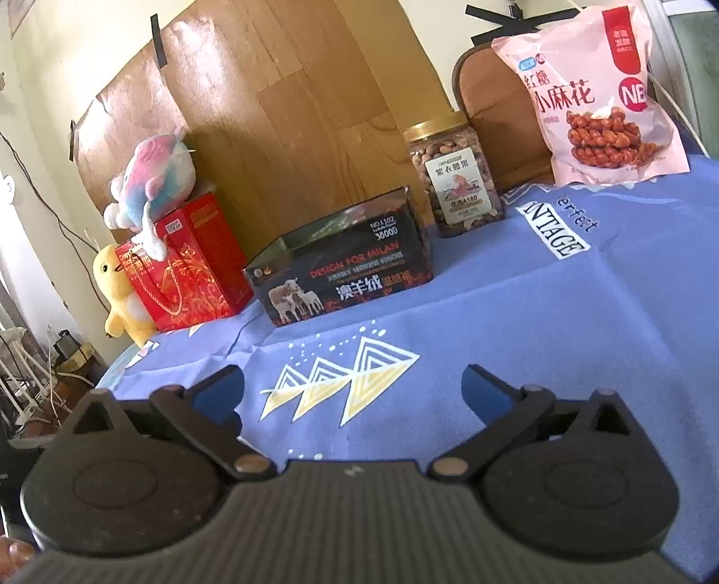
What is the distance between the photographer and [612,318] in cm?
16.9

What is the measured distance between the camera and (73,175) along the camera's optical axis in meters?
0.569

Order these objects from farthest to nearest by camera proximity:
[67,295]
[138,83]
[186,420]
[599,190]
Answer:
[67,295]
[138,83]
[599,190]
[186,420]

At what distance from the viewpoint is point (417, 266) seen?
32.9 cm

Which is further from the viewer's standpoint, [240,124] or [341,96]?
[240,124]

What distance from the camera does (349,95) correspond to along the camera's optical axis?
434 mm

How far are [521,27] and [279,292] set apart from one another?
510 mm

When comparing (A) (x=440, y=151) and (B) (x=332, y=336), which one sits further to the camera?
(A) (x=440, y=151)

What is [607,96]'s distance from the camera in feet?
0.828

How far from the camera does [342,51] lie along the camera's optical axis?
0.397 m

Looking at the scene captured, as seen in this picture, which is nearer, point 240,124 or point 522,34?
point 522,34

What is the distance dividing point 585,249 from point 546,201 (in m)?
0.139

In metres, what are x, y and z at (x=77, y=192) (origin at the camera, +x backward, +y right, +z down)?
(-0.589, -0.666, -0.236)

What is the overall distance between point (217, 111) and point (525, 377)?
1.840ft

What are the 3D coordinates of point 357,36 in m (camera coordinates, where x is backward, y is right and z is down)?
(-0.382, 0.009, -0.365)

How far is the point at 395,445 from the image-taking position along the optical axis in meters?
0.181

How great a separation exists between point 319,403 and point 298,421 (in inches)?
0.84

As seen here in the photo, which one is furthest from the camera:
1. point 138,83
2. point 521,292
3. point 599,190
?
point 138,83

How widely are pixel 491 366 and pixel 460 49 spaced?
0.440m

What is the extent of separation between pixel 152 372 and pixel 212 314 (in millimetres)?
140

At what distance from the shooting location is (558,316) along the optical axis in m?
0.200

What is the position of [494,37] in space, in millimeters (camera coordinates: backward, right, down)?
(-350, 208, -365)

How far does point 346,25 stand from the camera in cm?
37.4
